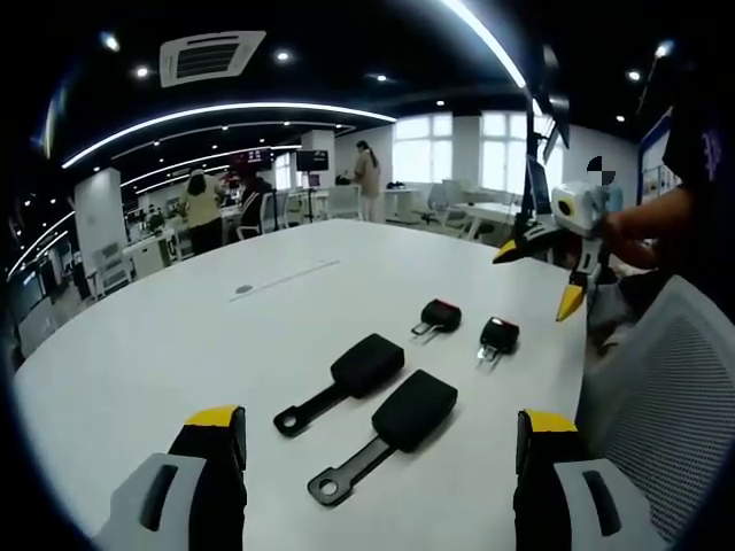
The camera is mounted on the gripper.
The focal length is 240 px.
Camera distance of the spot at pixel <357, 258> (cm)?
Roughly 62.3 cm.
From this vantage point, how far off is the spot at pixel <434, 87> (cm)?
Roughly 284.6 cm.
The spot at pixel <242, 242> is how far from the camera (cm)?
Roughly 85.6 cm.
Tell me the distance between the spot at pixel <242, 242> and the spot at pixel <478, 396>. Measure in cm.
Roughly 95.7 cm.
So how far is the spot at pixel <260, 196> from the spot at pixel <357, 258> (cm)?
Roughly 178.4 cm.
